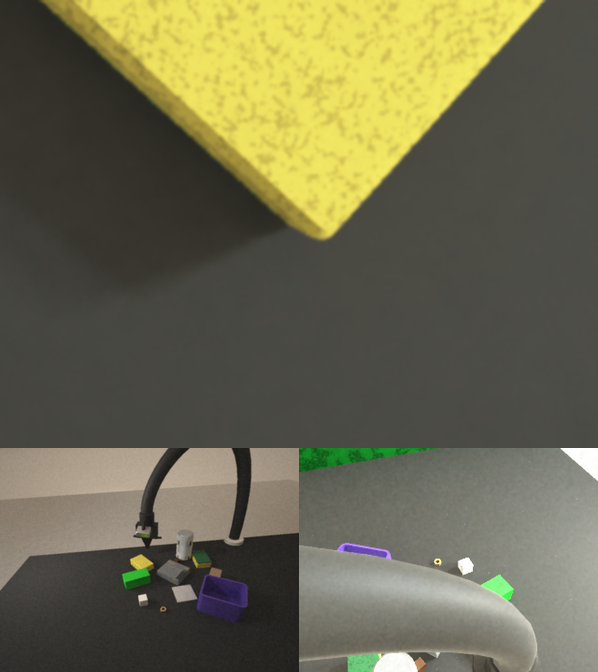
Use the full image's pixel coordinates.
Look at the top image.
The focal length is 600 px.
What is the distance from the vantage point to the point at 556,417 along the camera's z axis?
6.08 inches

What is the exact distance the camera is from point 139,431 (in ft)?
0.446

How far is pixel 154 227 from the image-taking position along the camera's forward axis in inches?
5.26

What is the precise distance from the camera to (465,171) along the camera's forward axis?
0.145 m

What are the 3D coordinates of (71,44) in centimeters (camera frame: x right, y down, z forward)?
(-4.8, -3.6, 12.8)

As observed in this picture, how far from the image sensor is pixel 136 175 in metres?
0.132

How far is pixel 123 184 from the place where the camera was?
5.19 inches

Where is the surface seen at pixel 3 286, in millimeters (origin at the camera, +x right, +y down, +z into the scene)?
(-67, 14, 128)

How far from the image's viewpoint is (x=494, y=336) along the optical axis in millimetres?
150

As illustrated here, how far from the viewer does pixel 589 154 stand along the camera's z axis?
15.0cm

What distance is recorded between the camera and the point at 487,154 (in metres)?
0.146
